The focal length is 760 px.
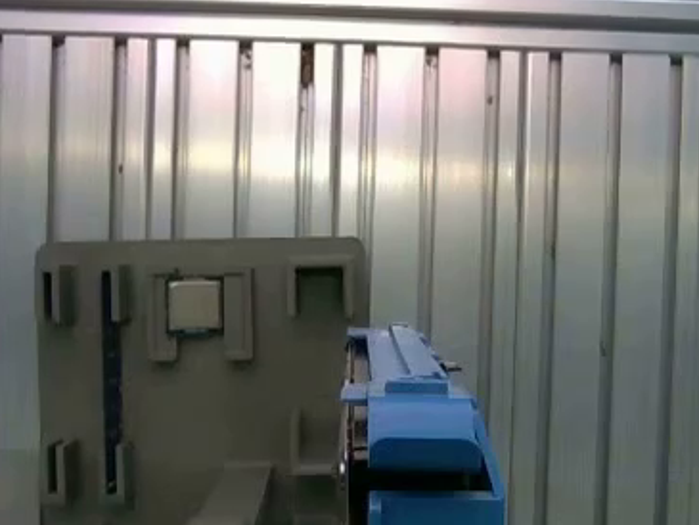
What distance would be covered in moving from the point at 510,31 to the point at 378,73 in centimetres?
9.0

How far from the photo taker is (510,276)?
1.613 ft

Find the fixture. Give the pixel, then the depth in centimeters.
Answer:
(228, 443), 48.1 centimeters

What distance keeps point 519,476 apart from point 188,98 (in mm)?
325

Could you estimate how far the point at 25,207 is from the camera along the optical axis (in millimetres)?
489

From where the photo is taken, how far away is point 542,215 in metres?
0.492

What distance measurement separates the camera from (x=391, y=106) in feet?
1.613

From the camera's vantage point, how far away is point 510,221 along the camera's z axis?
0.492m

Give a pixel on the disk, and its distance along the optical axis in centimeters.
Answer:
(410, 462), 11.6 centimeters

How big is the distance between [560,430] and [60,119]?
0.380m

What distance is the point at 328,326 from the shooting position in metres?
0.480

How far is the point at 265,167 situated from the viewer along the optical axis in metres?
0.490

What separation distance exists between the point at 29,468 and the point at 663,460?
0.413m

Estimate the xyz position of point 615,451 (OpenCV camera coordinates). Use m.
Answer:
(0.174, 0.123, 0.491)

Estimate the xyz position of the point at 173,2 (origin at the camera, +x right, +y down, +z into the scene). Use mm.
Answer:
(-114, -168, 494)

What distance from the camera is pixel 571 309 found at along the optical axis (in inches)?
19.36
